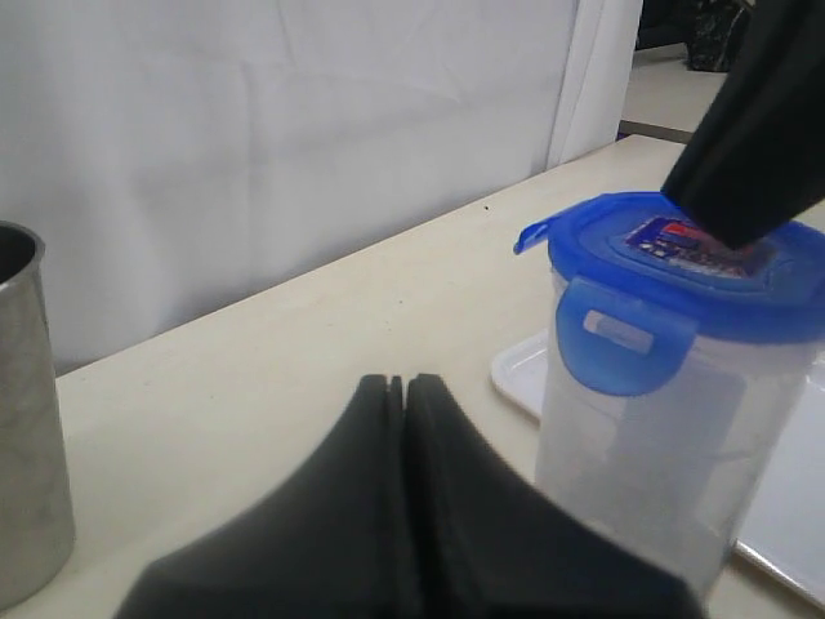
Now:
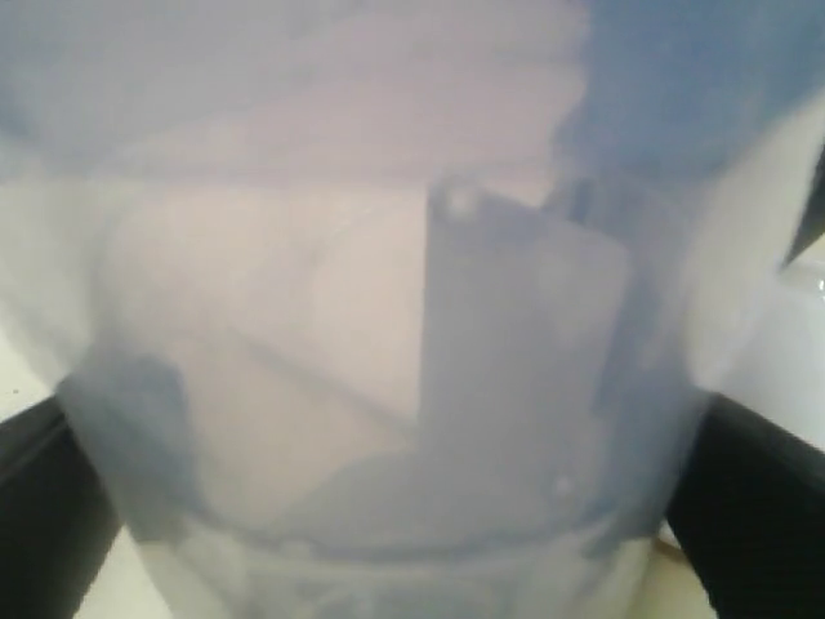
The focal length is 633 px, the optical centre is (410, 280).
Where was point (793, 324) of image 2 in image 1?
out of view
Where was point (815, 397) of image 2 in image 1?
out of view
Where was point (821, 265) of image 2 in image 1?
out of view
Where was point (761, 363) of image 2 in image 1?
out of view
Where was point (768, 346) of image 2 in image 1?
out of view
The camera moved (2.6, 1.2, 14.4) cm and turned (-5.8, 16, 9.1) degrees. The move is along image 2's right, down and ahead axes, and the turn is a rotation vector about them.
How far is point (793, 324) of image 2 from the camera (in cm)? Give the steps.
In image 1: out of view, so can't triangulate
Depth ≈ 26.3 cm
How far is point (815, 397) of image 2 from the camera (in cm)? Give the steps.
In image 1: out of view, so can't triangulate
Depth ≈ 22.7 cm
